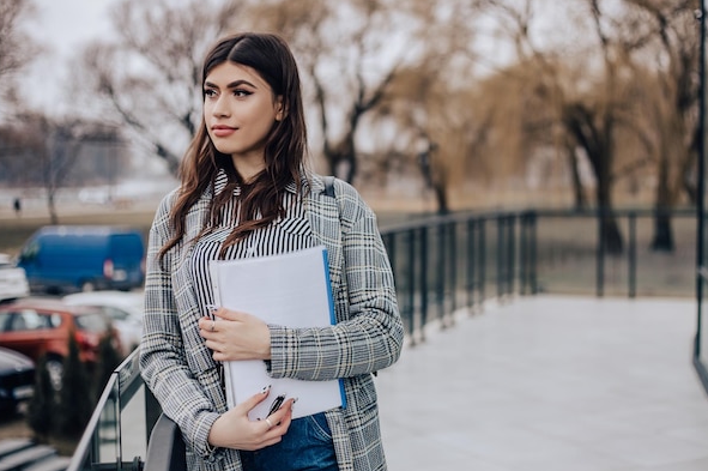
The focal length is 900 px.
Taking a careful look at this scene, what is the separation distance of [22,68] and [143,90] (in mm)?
6922

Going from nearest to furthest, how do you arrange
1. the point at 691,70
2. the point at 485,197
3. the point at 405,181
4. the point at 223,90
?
the point at 223,90
the point at 691,70
the point at 485,197
the point at 405,181

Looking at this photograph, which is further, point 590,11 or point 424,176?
point 424,176

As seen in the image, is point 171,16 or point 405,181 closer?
point 405,181

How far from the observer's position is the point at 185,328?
1.43 m

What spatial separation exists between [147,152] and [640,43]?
2060cm

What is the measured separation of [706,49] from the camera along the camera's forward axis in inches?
220

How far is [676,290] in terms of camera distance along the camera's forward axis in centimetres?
1168

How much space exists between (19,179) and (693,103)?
17977mm

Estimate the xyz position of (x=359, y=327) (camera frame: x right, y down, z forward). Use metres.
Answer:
(0.01, 0.15, 1.42)

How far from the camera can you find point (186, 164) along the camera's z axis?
1.57 metres

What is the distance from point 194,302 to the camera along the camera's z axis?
1425 millimetres

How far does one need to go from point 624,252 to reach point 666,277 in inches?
97.8

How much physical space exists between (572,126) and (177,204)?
54.1 feet

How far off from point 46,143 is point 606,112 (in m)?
17.8

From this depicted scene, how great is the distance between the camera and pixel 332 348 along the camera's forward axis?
139cm

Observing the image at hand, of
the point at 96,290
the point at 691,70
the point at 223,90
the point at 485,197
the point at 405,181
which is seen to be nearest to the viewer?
the point at 223,90

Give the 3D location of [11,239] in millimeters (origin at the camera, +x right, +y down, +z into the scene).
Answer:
(-10922, 114, 28878)

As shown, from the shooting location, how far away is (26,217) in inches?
1054

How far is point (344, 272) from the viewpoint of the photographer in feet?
4.83

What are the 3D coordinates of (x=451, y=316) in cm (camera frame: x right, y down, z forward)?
(85, 71, 790)

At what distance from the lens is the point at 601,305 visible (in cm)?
914

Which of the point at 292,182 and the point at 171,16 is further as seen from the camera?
the point at 171,16
